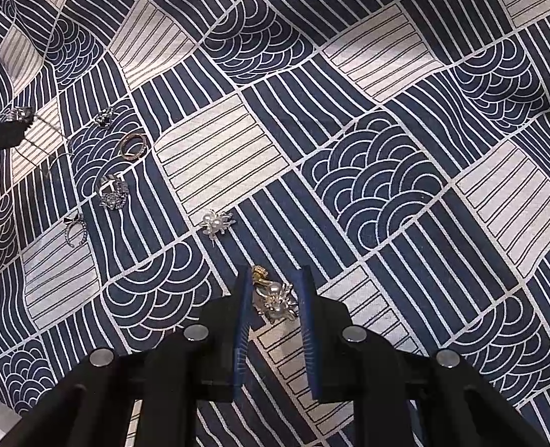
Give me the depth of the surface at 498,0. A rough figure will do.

14 centimetres

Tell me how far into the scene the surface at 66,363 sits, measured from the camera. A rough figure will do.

17 centimetres

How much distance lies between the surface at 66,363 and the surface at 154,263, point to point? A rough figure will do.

11 centimetres

